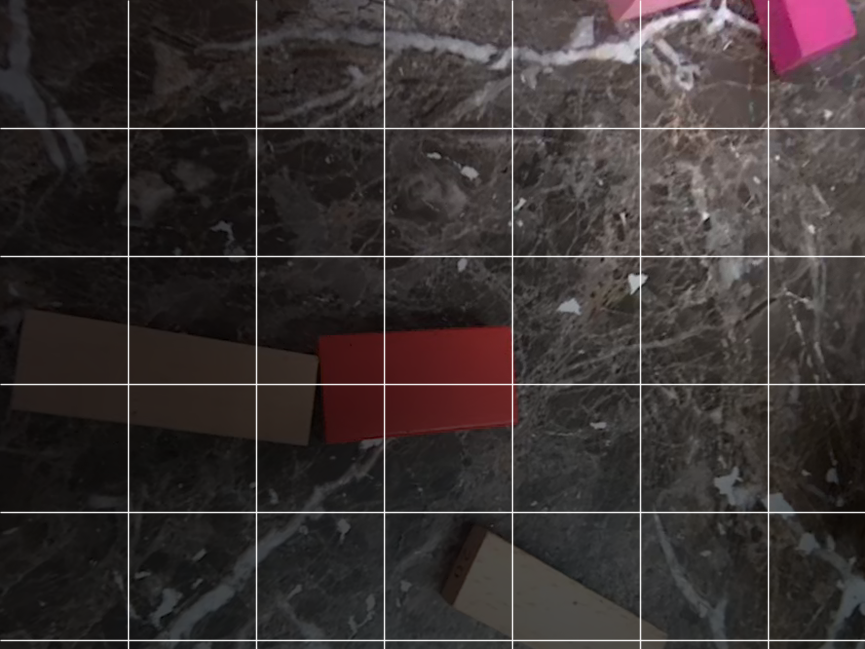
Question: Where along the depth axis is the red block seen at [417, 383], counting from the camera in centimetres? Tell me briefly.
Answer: Somewhere near 19.8 cm.

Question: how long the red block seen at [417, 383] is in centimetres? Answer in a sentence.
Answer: I'd say 6.1 cm.

